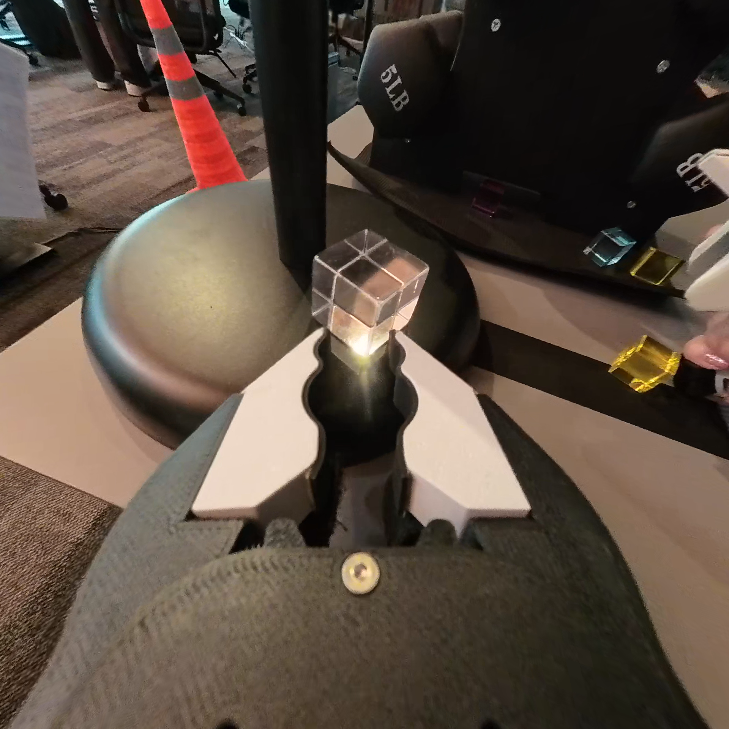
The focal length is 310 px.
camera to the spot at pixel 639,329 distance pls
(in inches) 10 inches.
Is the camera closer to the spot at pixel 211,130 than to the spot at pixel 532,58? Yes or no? No.
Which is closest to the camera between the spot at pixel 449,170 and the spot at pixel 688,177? The spot at pixel 688,177.
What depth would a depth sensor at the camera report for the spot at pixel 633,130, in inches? 10 inches.
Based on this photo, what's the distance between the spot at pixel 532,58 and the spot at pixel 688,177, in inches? 6 inches.
